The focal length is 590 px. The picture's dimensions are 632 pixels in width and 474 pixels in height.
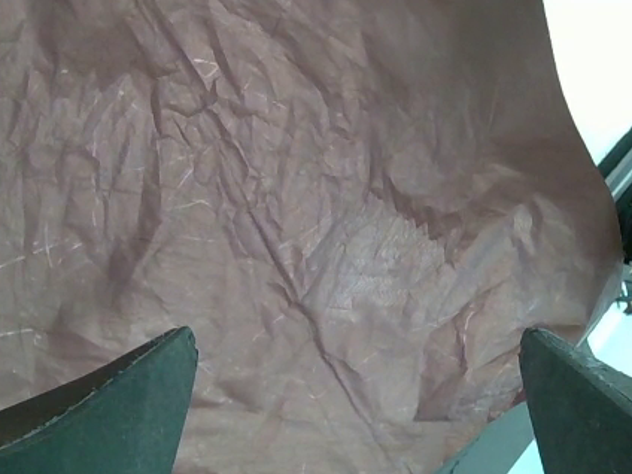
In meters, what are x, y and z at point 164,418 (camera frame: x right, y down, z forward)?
(-0.033, 0.039, 0.127)

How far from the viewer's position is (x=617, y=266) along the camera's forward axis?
1.586 feet

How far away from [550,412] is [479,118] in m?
0.32

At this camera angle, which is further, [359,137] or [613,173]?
[613,173]

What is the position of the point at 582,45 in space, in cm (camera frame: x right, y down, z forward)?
(21.0, -15.1, 45.4)

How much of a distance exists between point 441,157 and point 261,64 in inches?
5.60

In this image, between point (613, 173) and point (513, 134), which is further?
point (613, 173)

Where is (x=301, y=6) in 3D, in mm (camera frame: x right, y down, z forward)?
(-7, -123, 322)

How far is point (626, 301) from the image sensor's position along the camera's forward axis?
21.11 inches

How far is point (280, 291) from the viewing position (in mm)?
347

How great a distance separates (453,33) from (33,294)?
0.948 feet

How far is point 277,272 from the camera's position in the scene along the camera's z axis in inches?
13.51

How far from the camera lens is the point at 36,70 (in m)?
0.26

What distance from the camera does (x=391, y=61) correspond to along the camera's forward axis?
0.36 meters

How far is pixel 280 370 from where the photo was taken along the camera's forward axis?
357 mm

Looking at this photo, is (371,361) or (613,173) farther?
(613,173)

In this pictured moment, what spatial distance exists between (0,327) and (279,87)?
180 millimetres

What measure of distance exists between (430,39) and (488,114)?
0.07 meters

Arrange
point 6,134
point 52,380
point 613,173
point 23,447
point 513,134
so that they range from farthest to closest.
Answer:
point 613,173
point 513,134
point 52,380
point 6,134
point 23,447

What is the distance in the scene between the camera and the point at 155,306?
12.16 inches

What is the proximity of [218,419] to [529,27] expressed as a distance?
34.1 cm

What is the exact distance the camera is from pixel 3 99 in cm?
25.5

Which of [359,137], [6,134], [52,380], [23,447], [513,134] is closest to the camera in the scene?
[23,447]
